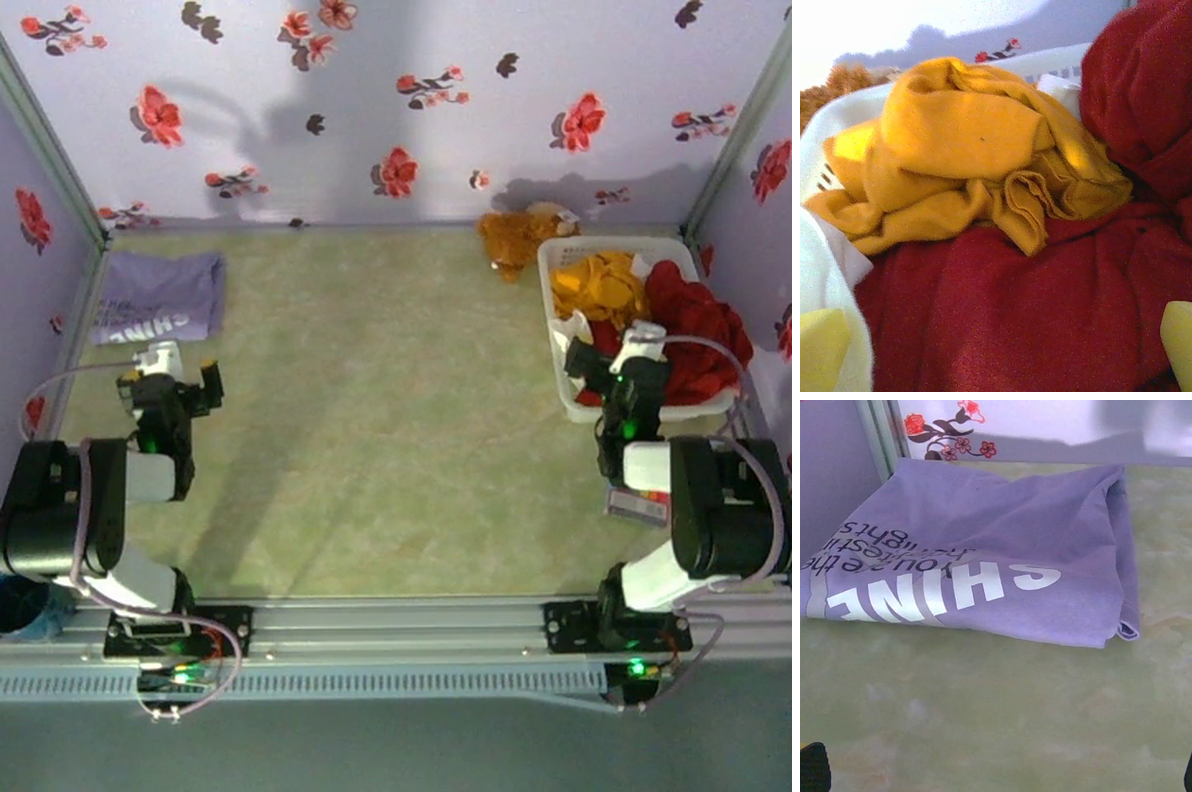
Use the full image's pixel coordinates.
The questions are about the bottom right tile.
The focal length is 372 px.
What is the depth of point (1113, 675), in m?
0.20
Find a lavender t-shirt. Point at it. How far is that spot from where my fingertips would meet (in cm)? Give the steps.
Where the fingertips would meet: at (1005, 740), depth ~ 9.5 cm
Lavender t-shirt: at (983, 559), depth ~ 22.4 cm
Forward = object depth - fingertip depth = 22.4 - 9.5 = 12.9 cm
Right of the fingertips ~ -1.2 cm
Down from the fingertips ~ -6.9 cm
Total distance = sqrt(forward**2 + right**2 + down**2) = sqrt(12.9**2 + (-1.2)**2 + (-6.9)**2) = 14.7 cm
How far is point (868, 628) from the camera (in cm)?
24.4
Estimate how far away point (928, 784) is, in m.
0.17
